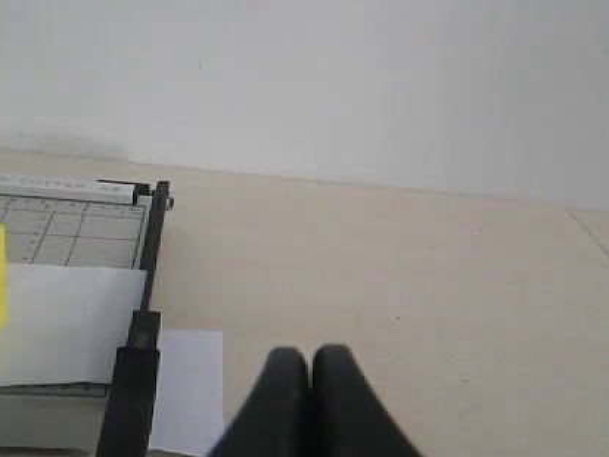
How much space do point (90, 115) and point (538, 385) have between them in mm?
439

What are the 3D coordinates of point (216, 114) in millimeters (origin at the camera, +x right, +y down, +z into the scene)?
(-81, -105, 662)

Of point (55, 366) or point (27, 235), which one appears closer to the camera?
point (55, 366)

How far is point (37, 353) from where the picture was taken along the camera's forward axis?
1.246 feet

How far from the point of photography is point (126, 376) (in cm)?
33.6

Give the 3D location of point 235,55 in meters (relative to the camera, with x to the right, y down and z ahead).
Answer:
(-0.061, -0.152, 0.635)

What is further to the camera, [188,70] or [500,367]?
[188,70]

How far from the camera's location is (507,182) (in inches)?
28.23

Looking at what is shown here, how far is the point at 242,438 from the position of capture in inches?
3.49

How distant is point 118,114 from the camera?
2.161 ft

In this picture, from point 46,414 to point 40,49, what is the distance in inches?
14.67

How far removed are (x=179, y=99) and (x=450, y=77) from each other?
0.809 feet

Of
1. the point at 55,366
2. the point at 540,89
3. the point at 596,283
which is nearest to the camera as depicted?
the point at 55,366

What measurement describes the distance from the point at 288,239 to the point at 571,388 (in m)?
0.24

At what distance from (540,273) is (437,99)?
0.598 feet

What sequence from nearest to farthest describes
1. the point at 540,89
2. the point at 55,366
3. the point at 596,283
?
the point at 55,366, the point at 596,283, the point at 540,89

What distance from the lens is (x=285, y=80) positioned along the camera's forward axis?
649mm

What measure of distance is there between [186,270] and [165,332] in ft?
0.24

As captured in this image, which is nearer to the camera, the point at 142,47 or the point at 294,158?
the point at 142,47

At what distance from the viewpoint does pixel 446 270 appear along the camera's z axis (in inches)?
23.23

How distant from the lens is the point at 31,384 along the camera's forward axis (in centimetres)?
36.1

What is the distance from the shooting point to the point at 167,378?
0.44m

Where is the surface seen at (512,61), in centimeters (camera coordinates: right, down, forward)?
(18.7, -15.1, 65.1)
